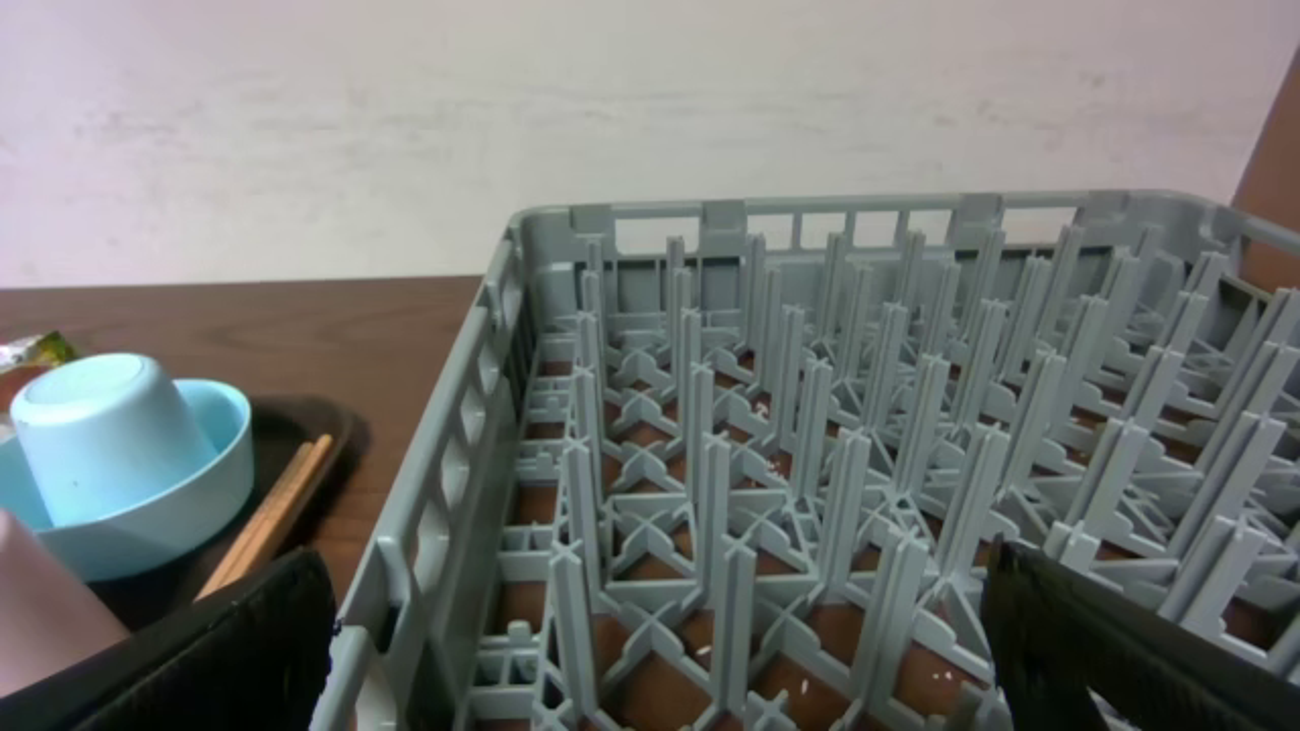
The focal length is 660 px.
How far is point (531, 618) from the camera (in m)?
0.286
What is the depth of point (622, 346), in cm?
47.0
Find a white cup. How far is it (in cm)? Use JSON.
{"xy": [114, 443], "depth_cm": 28.7}
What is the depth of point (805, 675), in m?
0.259
